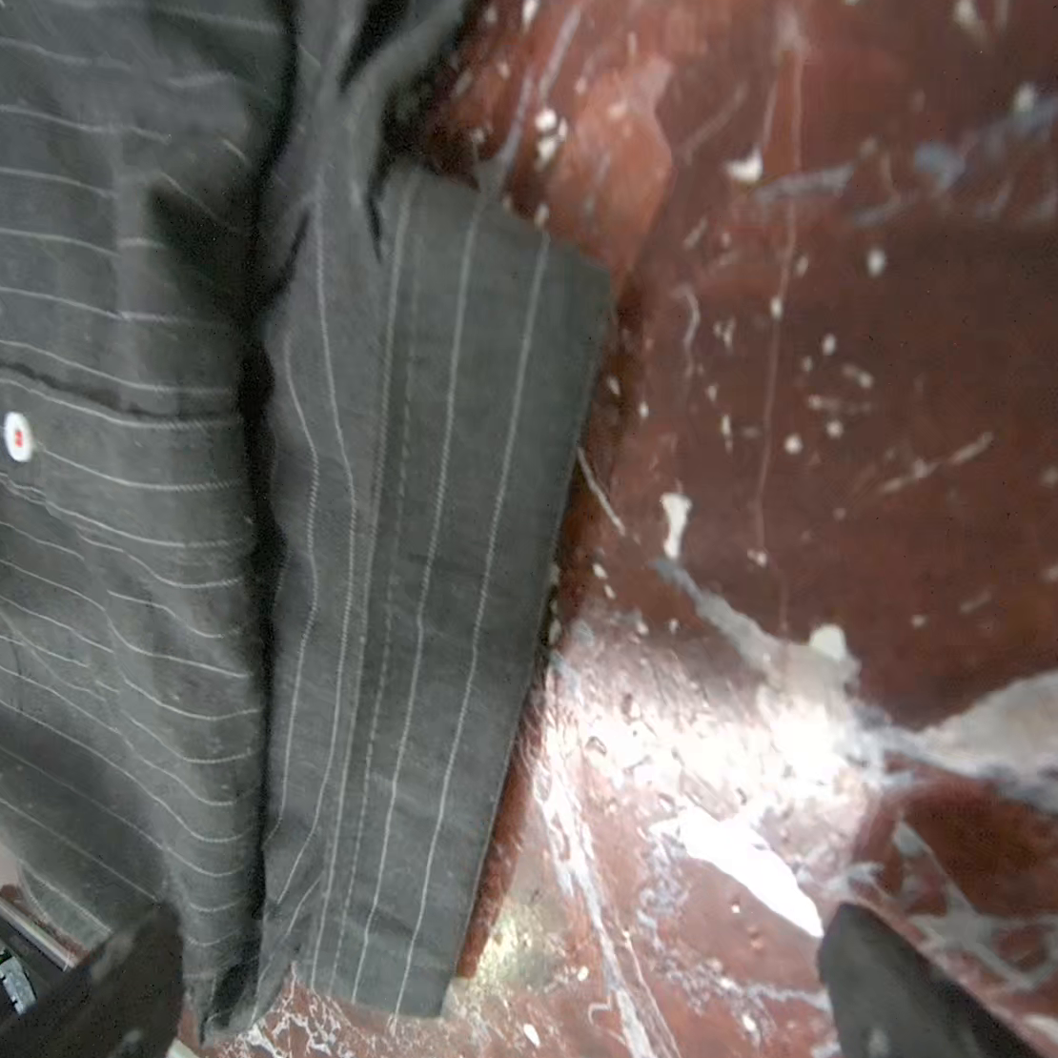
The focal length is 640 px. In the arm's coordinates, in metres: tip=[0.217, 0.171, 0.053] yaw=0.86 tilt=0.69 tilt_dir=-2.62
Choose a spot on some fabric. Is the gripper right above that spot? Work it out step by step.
Fabric: at (216, 615)
Spot straight below the gripper: (616, 796)
Gap right in the image ≈ -0.083 m
Gap up in the image ≈ 0.026 m
Image right, in the arm's axes = (cos(yaw), sin(yaw)) = (cos(0.86), sin(0.86)) = (0.652, 0.758)
Image up, in the arm's axes = (-sin(yaw), cos(yaw)) = (-0.758, 0.652)
Move = gap right × image right + gap up × image up = -0.083 × (0.652, 0.758) + 0.026 × (-0.758, 0.652) = (-0.074, -0.046) m
Target = tip + move = (0.217, 0.171) + (-0.074, -0.046) = (0.143, 0.125) m
Length of the move = √((-0.074)² + (-0.046)²) = 0.087 m
Lined up (within 0.02 m)? 0.087 ≥ 0.02, so no
